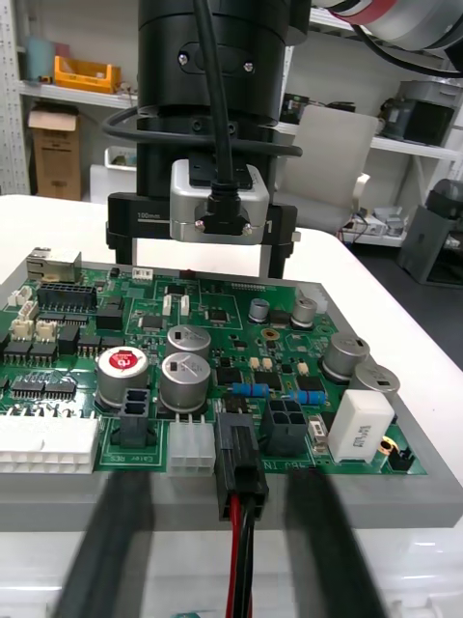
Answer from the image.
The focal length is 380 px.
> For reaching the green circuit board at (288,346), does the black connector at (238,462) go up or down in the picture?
Up
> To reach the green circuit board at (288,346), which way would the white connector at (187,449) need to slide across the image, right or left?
Right
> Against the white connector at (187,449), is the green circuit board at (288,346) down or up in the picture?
Up
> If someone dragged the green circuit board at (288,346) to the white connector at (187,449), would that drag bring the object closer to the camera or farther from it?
Closer
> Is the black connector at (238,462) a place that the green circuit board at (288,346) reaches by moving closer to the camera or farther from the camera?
Closer
